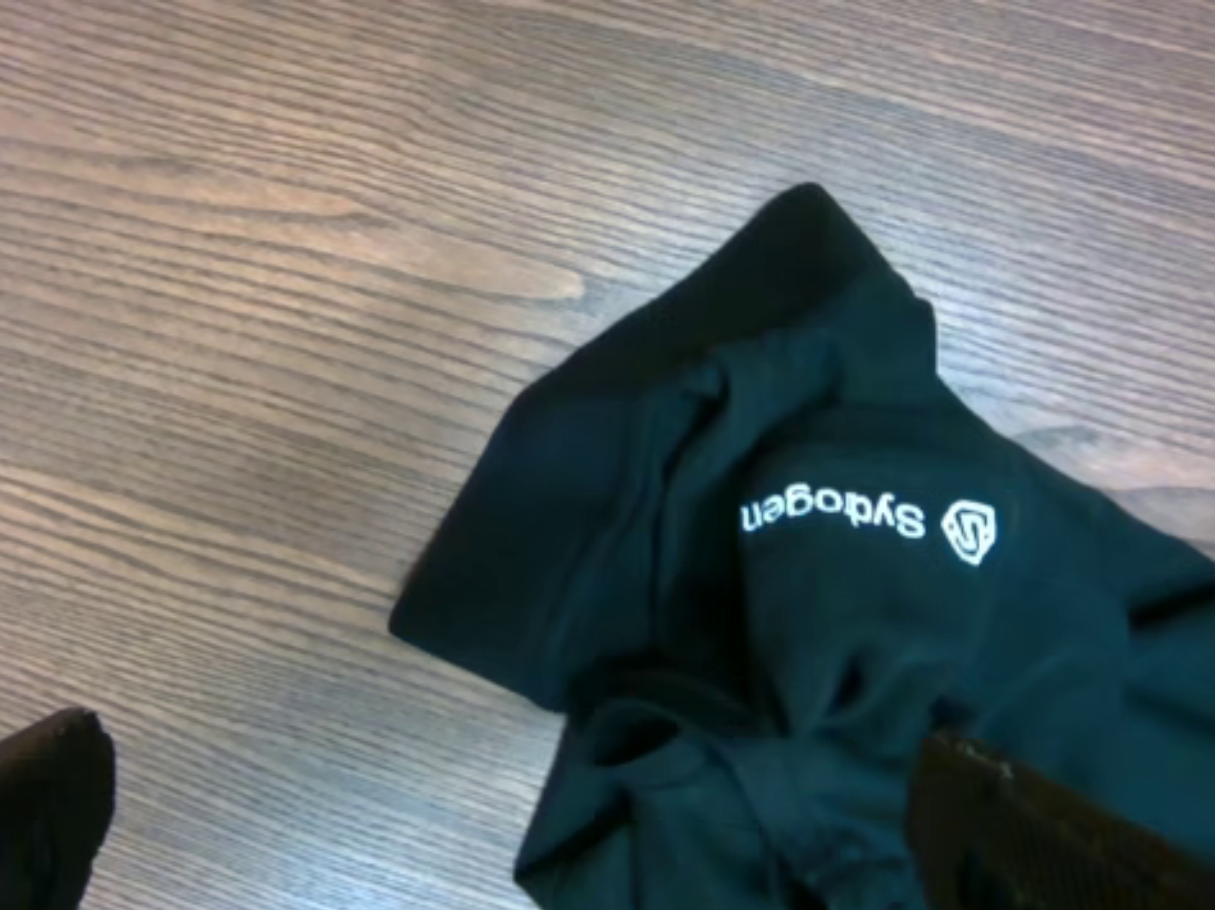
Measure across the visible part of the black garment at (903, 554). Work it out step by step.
Real span ≈ 26.6 cm
Edges: (426, 554), (1200, 554)
Span in the image = 1200 − 426 = 774 px
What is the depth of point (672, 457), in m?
0.279
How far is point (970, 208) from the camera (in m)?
0.290
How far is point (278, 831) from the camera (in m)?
0.297
